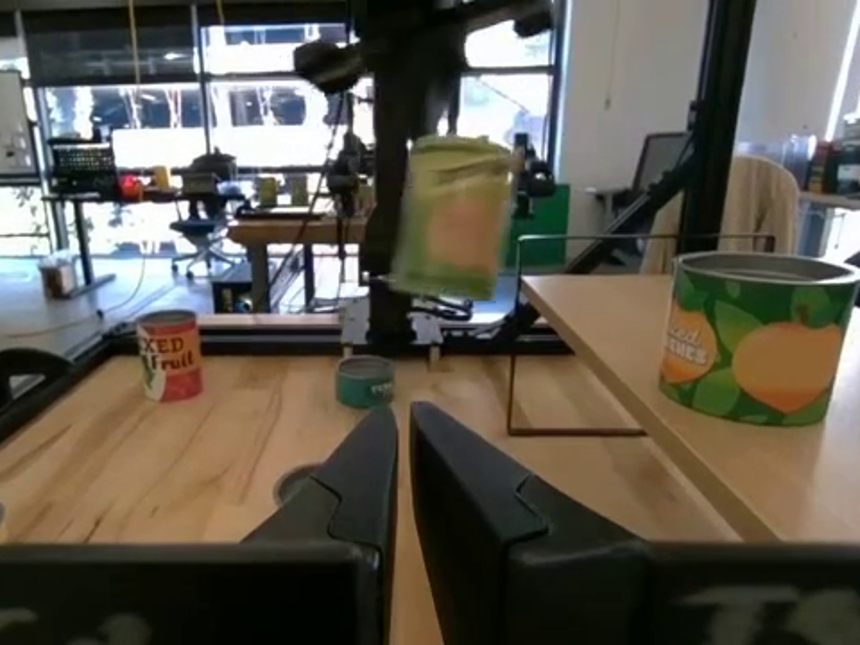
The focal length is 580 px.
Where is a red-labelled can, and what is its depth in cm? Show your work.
Location: (169, 355)
Edges: (165, 311), (174, 400)
Size in pixels = sqrt((174 - 165)^2 + (400 - 311)^2) = 89 px
Actual size ≈ 9.6 cm
Depth = focal length * actual size / size in pixels = 580 * 9.6 / 89 = 62.6 cm
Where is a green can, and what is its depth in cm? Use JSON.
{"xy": [764, 335], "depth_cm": 21.9}
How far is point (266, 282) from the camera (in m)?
2.164
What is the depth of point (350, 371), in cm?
61.3
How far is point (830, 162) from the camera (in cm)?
329.0
